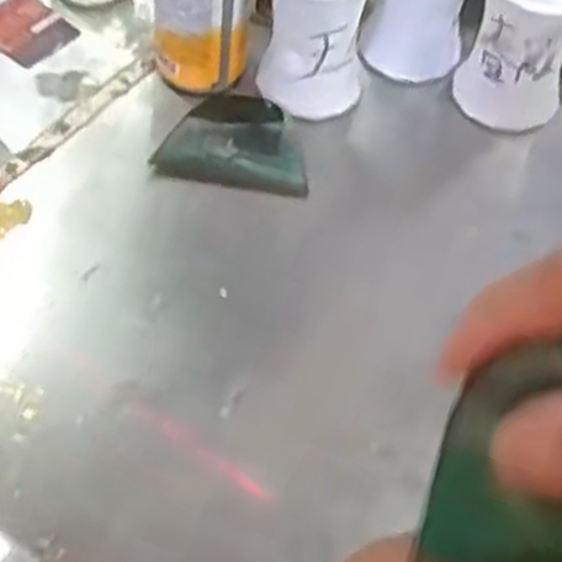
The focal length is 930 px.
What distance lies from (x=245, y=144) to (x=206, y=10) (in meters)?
0.072

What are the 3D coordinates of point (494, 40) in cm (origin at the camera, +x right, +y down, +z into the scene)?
(11.2, -12.7, 49.5)

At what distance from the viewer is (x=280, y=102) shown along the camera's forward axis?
0.517 metres

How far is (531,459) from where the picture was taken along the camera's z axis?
19.9cm

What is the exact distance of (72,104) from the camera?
0.522m

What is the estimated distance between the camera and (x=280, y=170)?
1.627ft

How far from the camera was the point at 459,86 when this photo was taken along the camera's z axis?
1.761 ft

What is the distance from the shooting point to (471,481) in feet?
0.710

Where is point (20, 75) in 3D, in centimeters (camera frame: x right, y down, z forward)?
(-15.0, -11.8, 53.4)

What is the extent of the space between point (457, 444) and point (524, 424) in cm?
2.0

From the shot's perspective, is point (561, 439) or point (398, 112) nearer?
point (561, 439)

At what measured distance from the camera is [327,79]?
0.512m

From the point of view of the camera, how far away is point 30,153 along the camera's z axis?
496mm

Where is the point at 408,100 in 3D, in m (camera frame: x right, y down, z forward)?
(0.075, -0.106, 0.550)

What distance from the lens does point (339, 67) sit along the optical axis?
0.514 metres

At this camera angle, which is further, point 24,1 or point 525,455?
point 24,1

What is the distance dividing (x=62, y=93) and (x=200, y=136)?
3.42 inches

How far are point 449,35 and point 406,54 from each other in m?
0.027

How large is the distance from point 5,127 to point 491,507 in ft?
1.259

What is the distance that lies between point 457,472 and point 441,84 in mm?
372
